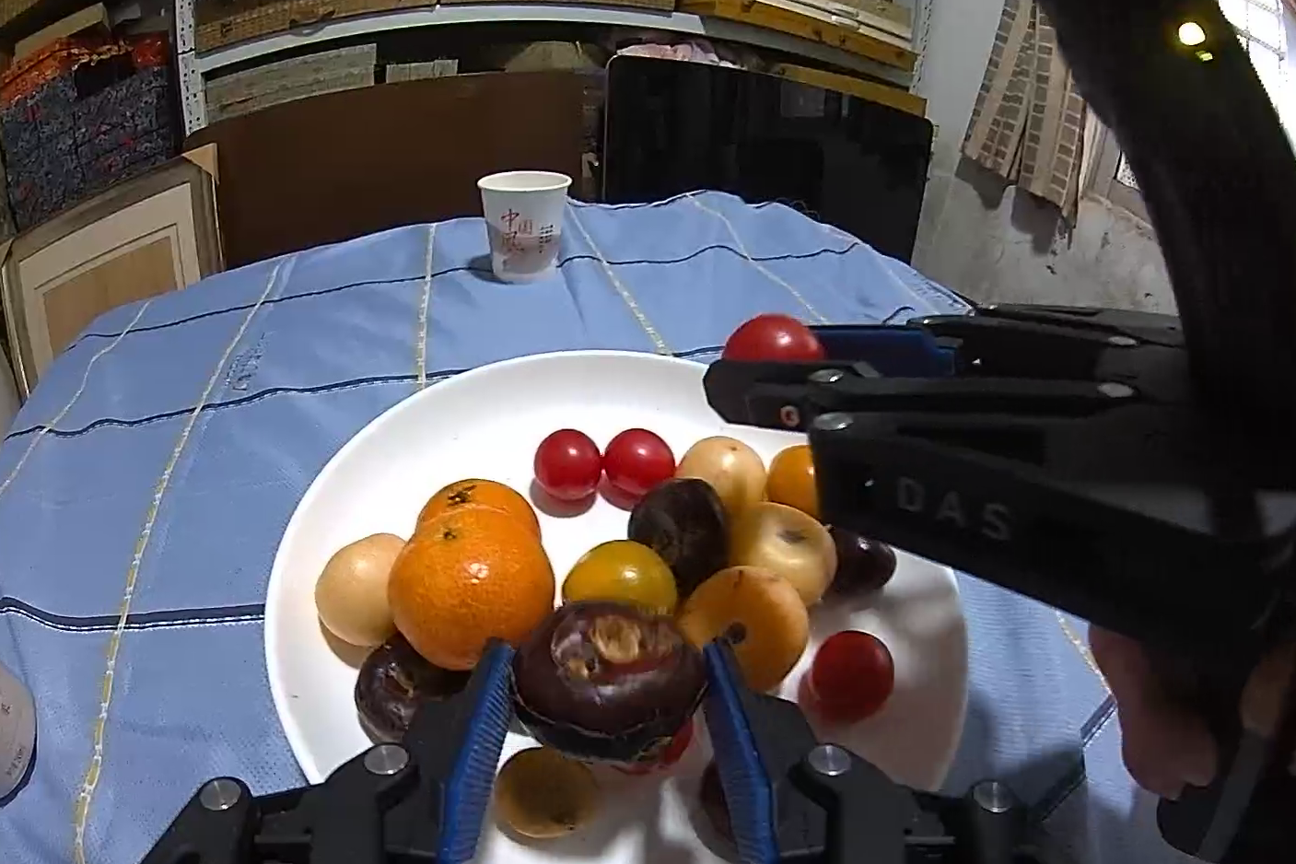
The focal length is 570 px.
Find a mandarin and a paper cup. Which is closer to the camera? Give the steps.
Mandarin: pixel (473, 577), depth ≈ 14.0 cm
Paper cup: pixel (519, 204), depth ≈ 37.1 cm
Depths: 14.0 < 37.1
Answer: mandarin
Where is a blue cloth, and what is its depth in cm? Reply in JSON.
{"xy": [131, 511], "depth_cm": 22.9}
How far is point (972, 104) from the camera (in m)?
1.02
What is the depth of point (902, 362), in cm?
13.6
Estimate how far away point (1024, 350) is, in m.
0.11
